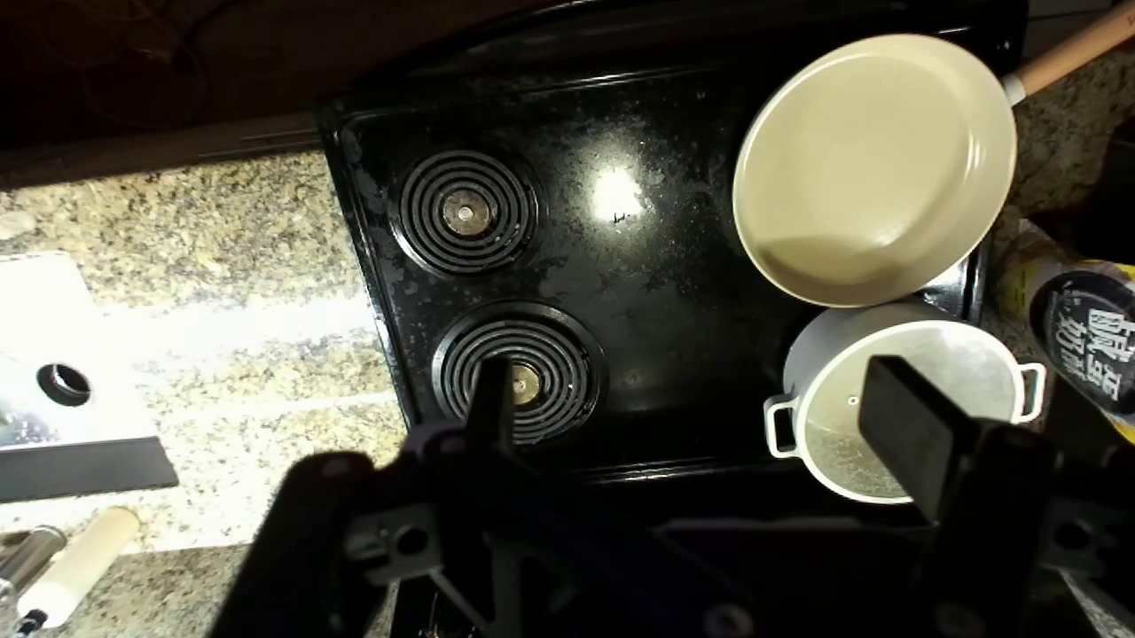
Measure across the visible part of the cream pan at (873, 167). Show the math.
Real size: about 23.4 cm
Edges: (832, 51), (1009, 183)
Apparent size = sqrt((1009 - 832)^2 + (183 - 51)^2) = 221 px
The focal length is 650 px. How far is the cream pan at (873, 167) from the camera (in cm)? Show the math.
Depth = focal length * real size / apparent size = 650 * 23.4 / 221 = 68.8 cm
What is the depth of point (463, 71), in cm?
71.2
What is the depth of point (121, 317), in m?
0.86
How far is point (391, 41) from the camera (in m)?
1.47
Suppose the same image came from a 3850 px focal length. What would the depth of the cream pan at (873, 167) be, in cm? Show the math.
Depth = focal length * real size / apparent size = 3850 * 23.4 / 221 = 407.6 cm
